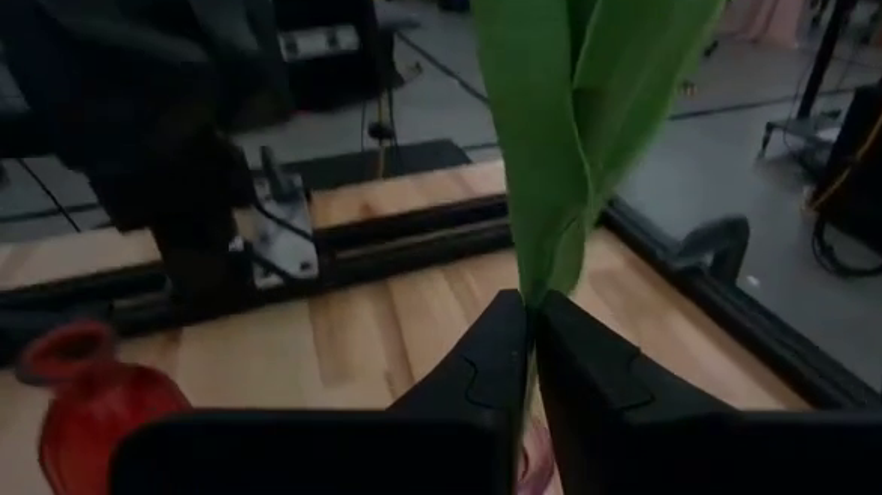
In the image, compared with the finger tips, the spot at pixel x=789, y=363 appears lower.
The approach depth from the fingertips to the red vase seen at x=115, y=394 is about 8.5 cm.
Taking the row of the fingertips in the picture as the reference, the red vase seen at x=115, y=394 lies below it.
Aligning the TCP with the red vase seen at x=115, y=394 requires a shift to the left.
